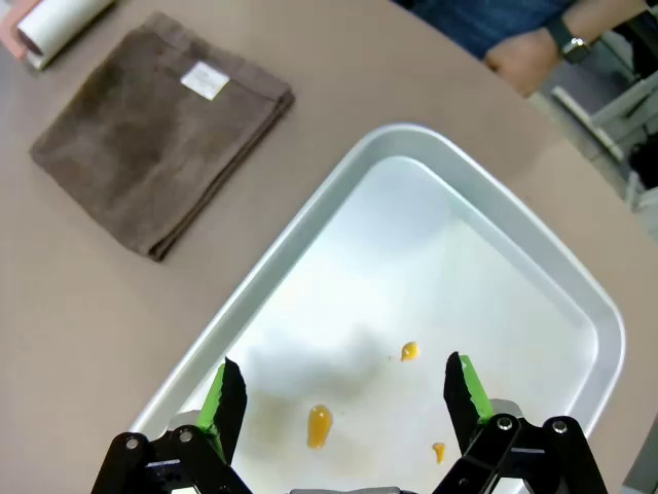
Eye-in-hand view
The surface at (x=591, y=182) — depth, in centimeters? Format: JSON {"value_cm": 25.3}
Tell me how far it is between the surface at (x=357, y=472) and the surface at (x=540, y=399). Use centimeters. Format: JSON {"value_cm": 14.1}
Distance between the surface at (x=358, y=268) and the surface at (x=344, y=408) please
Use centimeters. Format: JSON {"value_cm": 9.2}
